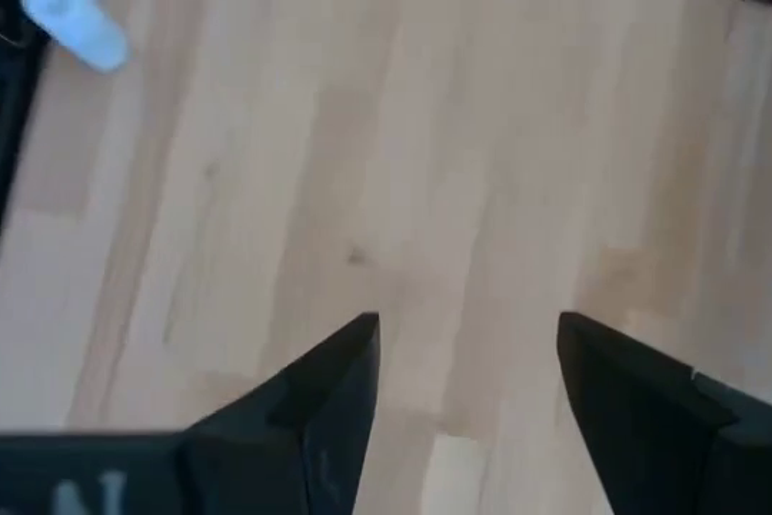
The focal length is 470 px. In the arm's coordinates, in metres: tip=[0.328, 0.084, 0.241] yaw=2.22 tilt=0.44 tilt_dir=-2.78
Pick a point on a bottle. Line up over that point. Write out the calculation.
Bottle: pixel (92, 23)
Where the gripper would land: (394, 297)
Offset right in the picture ≈ -0.195 m
Offset up in the picture ≈ 0.172 m
Picture right, in the arm's axes = (cos(yaw), sin(yaw)) = (cos(2.22), sin(2.22)) = (-0.605, 0.797)
Picture up, in the arm's axes = (-sin(yaw), cos(yaw)) = (-0.797, -0.605)
Move = offset right × picture right + offset up × picture up = -0.195 × (-0.605, 0.797) + 0.172 × (-0.797, -0.605) = (-0.019, -0.259) m
New position = tip + move = (0.328, 0.084) + (-0.019, -0.259) = (0.309, -0.175) m
Distance to move = √((-0.019)² + (-0.259)²) = 0.260 m
Lined up before the move (within 0.02 m)? 0.260 ≥ 0.02, so no
